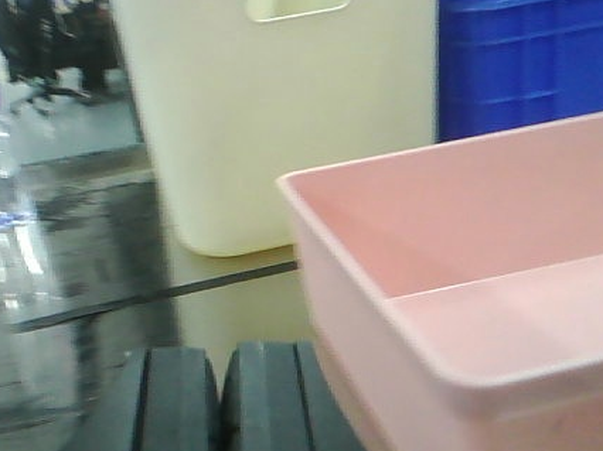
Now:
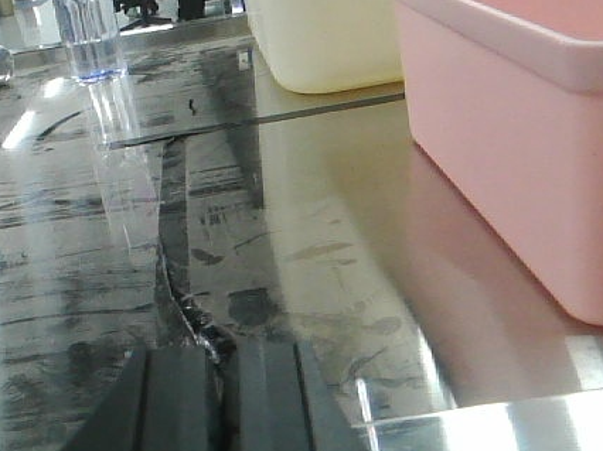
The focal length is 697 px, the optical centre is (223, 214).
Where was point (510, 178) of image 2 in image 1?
[407, 426]
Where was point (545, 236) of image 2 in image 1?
out of view
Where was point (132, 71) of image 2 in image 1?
[40, 215]
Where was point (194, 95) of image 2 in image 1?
[104, 253]
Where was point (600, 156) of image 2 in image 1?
out of view
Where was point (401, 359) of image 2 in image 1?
out of view
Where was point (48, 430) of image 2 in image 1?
out of view
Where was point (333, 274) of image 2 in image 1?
out of view
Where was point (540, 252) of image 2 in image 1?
out of view
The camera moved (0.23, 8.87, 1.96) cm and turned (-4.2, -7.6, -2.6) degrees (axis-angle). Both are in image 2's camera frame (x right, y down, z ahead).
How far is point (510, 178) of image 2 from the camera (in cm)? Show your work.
In image 1: (407, 426)
Lens distortion: small
With the camera's turn undone = (407, 426) rotated by (4.2, 7.6, 2.6) degrees = (496, 390)
Parallax in y = 390 - 178 = 212 px
Pixels from centre = 390 - 214 = 176 px
Depth = (focal length * move down - pixels from centre * move ahead) / parallax = (697 * 8.87 - 176 * 1.96) / 212 = (6182.39 - 344.96) / 212 = 5837.43 / 212 = 27.5 cm
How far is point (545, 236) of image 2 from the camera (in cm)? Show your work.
In image 1: out of view, so can't triangulate
Estimated depth ≈ 25.5 cm
